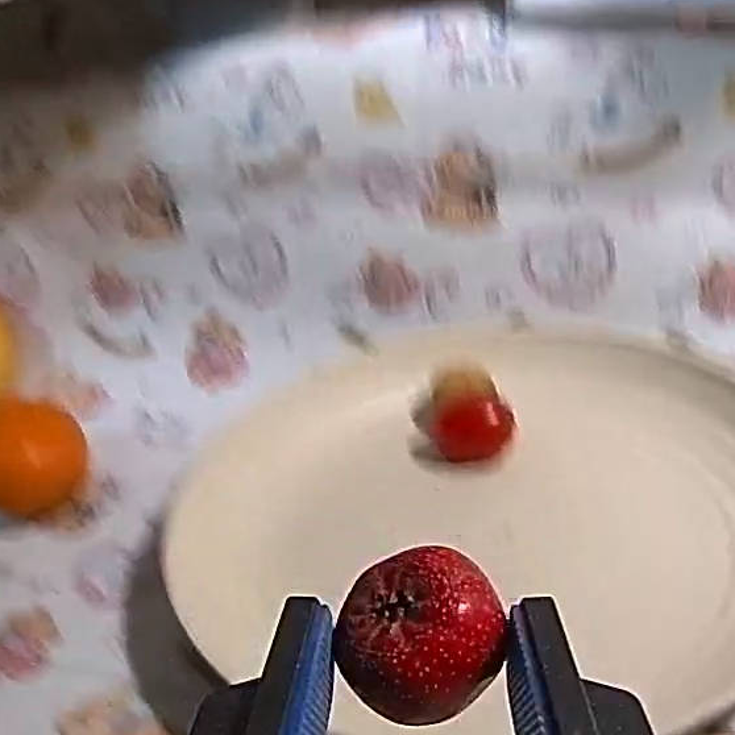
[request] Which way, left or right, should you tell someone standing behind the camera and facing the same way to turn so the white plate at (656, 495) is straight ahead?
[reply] right
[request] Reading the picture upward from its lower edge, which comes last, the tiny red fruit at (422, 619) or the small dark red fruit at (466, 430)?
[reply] the small dark red fruit
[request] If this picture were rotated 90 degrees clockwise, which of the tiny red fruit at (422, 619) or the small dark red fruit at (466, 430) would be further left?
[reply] the tiny red fruit
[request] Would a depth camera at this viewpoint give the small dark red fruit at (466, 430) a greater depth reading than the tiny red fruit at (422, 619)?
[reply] yes
